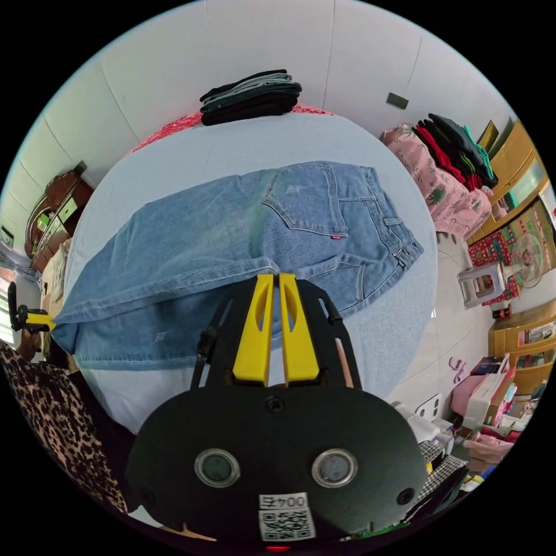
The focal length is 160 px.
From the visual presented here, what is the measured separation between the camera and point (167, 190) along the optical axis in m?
0.372

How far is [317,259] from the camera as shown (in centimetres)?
28.1

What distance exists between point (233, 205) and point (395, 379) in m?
0.500

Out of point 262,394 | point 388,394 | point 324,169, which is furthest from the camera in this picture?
point 324,169

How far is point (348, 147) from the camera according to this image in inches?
15.62

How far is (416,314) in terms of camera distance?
0.882ft

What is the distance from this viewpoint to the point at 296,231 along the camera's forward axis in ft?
0.926

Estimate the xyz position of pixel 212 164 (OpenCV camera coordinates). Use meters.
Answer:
(-0.185, -0.347, 0.385)

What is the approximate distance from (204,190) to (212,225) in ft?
0.373

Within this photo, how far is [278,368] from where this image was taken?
0.254 meters

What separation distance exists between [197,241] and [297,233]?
0.205 m

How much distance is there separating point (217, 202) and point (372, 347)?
439 millimetres

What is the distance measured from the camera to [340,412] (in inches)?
1.64

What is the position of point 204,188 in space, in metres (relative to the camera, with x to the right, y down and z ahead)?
(-0.176, -0.230, 0.340)

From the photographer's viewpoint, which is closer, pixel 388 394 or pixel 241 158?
pixel 388 394

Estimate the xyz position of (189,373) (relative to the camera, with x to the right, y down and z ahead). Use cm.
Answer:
(-16.4, 17.5, 25.7)

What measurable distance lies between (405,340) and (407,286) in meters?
0.114

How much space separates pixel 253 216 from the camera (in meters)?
0.305

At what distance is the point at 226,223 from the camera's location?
0.311 meters

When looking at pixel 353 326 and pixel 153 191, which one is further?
pixel 153 191

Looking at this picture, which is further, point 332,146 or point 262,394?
point 332,146

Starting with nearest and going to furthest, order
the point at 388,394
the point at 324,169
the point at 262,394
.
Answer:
1. the point at 262,394
2. the point at 388,394
3. the point at 324,169

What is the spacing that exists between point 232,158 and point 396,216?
1.526 feet
